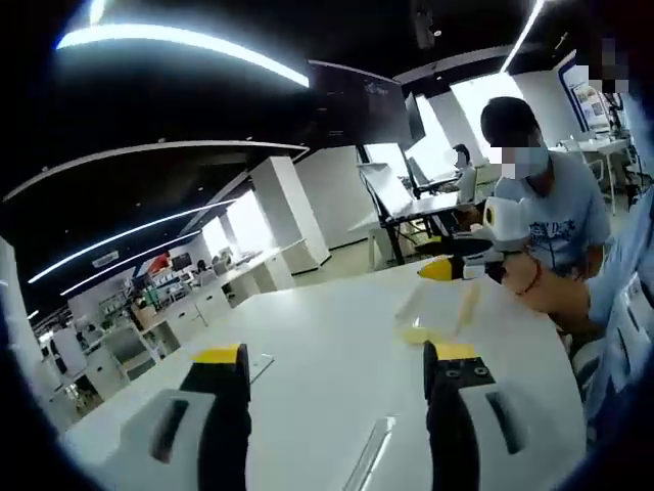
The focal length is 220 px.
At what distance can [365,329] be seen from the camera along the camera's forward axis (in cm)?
45.9

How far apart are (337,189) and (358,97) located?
13.424 ft

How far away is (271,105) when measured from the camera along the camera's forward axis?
8.955 feet

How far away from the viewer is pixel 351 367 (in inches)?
13.81

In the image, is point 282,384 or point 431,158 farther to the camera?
point 431,158

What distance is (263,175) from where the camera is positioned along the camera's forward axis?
168.37 inches

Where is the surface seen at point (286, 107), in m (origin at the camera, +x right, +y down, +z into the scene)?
(-0.765, -2.245, 2.998)

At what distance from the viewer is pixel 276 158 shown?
4238 millimetres

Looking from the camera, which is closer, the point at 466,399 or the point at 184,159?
the point at 466,399

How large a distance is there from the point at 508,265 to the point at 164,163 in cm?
366.8

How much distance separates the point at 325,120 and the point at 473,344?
2.444ft

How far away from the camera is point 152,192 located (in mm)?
2728

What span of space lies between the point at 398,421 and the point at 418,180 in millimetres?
1595

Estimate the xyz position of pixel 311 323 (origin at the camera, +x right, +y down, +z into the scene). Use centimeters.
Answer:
(-6.3, 22.8, 59.1)

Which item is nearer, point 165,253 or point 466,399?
point 466,399

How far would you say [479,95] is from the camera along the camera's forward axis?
306.3cm

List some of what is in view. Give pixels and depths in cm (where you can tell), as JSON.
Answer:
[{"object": "seated person", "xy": [542, 195]}, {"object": "white bench", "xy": [328, 338], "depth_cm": 48.4}]

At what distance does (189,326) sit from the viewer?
1762 millimetres
